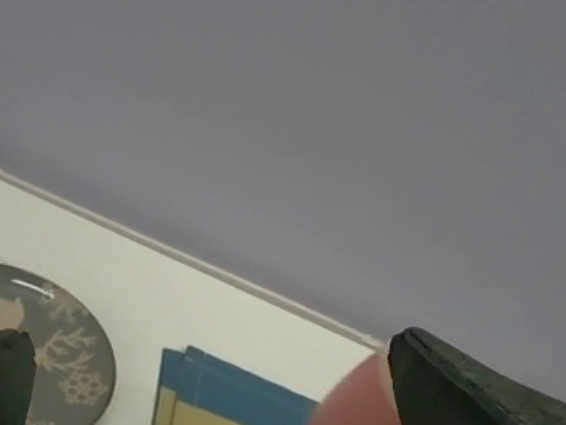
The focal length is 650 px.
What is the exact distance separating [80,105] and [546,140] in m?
0.533

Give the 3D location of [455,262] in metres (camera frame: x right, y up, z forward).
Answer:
(0.219, -0.065, 0.847)

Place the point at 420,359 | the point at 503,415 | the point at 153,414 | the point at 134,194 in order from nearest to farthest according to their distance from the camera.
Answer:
1. the point at 503,415
2. the point at 420,359
3. the point at 153,414
4. the point at 134,194

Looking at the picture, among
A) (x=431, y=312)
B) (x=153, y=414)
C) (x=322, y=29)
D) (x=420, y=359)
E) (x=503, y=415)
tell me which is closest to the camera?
(x=503, y=415)

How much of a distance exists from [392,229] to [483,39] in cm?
24.3

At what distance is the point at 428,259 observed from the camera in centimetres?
84.5

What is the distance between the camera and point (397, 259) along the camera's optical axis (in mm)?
847

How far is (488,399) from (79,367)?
541 millimetres

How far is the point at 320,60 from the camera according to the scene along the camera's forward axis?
2.375ft

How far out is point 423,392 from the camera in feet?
0.425

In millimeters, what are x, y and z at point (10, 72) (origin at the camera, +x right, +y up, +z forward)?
(-311, 159, 738)

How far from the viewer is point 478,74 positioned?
28.59 inches

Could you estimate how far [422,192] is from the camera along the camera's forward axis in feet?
2.622

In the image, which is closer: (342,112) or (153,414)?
(153,414)

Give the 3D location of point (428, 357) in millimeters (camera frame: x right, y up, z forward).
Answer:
(28, -28, 127)

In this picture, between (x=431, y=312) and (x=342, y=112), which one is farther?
(x=431, y=312)

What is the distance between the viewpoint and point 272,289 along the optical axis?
876 millimetres

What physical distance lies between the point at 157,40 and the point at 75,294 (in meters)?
0.287

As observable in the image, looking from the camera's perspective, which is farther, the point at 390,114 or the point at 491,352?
the point at 491,352

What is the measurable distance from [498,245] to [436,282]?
0.089 meters

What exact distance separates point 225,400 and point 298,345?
0.165 meters

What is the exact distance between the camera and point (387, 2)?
27.24 inches

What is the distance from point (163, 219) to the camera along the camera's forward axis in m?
0.828
